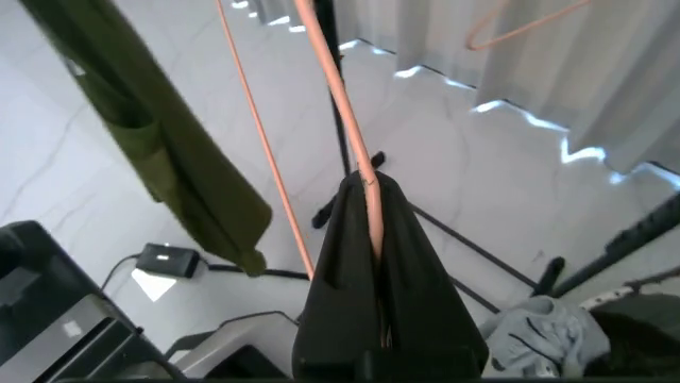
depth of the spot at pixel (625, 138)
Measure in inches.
44.9in.

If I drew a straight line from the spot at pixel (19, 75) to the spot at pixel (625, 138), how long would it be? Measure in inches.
115.3in.

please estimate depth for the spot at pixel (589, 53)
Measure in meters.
1.101m.

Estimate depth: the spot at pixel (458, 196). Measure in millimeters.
1264mm.

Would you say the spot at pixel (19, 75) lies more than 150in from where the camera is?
Nope.

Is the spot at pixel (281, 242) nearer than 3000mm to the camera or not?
Yep.

